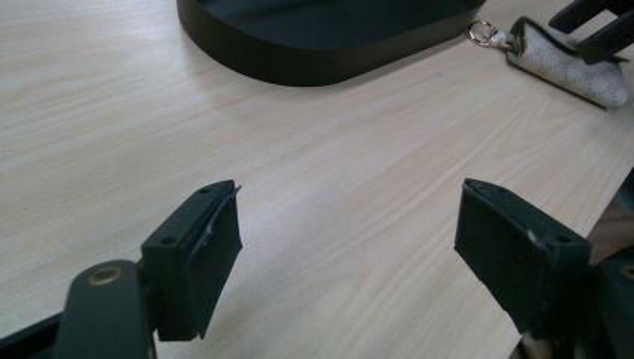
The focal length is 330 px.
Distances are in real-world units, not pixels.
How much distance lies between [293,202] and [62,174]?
105 millimetres

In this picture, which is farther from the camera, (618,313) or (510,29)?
(510,29)

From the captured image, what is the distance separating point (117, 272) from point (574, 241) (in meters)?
0.09

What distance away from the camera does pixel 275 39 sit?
229 millimetres

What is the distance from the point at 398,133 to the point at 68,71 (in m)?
0.19

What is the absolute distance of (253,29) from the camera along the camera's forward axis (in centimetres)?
22.8

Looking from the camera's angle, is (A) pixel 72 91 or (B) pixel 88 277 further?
(A) pixel 72 91

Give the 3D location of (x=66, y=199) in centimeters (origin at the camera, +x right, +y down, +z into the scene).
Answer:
(-10.8, 0.9, 13.9)

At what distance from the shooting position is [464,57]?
0.931ft

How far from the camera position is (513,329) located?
158 mm

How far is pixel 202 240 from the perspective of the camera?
7.4 cm

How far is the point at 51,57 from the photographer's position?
17.5 cm

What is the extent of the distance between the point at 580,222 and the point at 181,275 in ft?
0.81

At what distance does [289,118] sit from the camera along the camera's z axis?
0.639 ft

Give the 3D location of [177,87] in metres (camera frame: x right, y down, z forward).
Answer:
(-0.080, -0.053, 0.186)

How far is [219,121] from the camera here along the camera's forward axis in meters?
0.18
